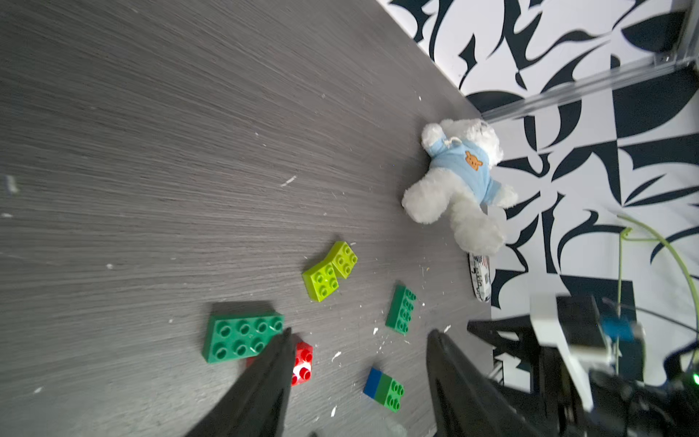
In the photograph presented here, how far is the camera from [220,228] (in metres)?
0.228

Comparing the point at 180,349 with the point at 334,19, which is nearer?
the point at 180,349

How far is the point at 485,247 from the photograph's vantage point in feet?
1.256

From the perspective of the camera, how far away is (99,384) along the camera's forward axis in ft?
0.552

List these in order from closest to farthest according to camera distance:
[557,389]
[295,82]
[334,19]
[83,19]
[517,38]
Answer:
[83,19] → [557,389] → [295,82] → [334,19] → [517,38]

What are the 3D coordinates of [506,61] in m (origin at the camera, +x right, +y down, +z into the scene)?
(0.376, -0.348, 0.609)

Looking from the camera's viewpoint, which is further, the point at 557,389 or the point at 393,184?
the point at 393,184

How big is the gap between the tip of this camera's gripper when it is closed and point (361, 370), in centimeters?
29.2

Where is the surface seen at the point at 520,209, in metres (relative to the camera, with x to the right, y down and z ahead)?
(0.503, -0.004, 0.746)

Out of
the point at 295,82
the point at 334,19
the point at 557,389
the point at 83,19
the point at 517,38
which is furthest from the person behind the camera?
the point at 517,38

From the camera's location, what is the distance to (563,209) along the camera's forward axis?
2.208 ft

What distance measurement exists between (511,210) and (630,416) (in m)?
0.634

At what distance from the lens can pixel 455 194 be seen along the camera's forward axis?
446 millimetres

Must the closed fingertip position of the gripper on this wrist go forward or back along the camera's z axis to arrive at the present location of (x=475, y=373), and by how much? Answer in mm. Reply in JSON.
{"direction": "back", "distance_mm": 25}

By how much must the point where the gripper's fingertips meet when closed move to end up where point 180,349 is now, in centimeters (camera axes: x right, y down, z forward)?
(-14.5, 5.6, 10.6)

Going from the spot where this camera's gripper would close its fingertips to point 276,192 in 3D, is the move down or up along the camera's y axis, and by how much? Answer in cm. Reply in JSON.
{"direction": "up", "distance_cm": 6.9}

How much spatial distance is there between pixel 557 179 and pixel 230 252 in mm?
836

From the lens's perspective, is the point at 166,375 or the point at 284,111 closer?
the point at 166,375

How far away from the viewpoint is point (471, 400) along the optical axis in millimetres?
63

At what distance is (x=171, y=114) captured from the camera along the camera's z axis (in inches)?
8.18

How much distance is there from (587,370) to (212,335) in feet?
1.104

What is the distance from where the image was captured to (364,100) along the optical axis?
1.268 feet

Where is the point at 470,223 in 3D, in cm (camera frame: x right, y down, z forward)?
(18.7, 2.0, 39.9)

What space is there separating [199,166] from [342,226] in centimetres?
17.8

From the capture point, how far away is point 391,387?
1.068ft

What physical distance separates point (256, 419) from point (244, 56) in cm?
29.1

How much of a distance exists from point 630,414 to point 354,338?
26.8 centimetres
